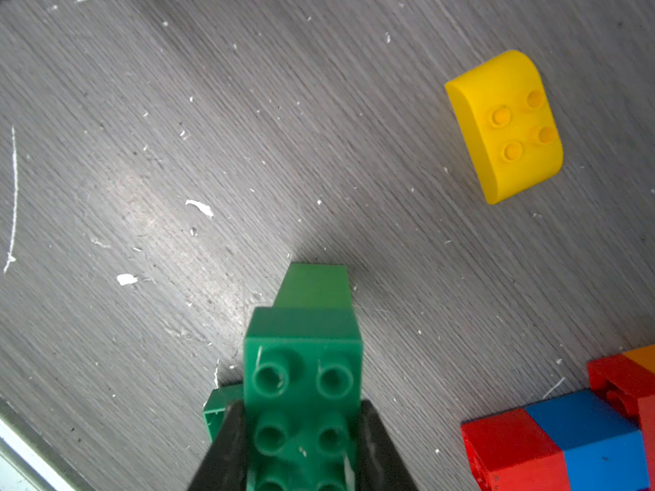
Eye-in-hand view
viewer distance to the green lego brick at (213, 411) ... 17.4 centimeters.
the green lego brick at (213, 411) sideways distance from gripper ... Left 5.1 centimeters.
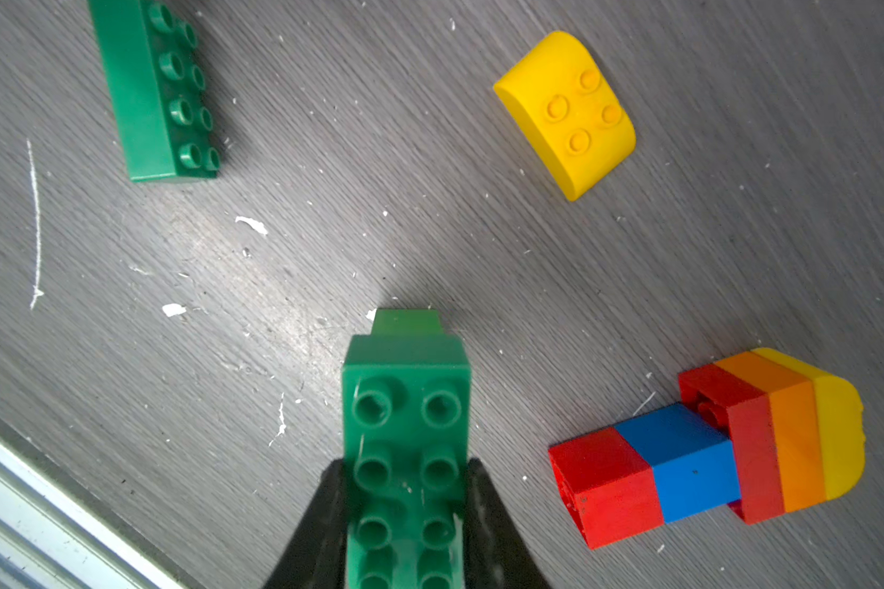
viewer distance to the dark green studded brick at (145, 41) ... 13.0 centimeters.
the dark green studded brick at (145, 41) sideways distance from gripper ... Left 9.8 centimeters.
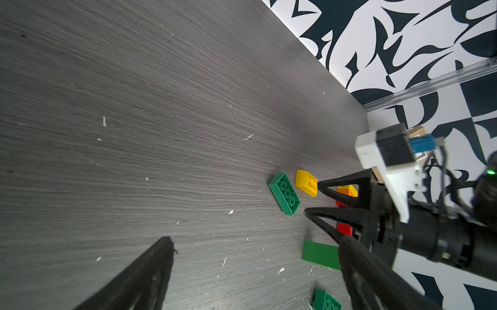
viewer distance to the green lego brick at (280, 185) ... 29.5 centimeters.
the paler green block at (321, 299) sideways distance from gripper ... Right 12.1 centimeters.
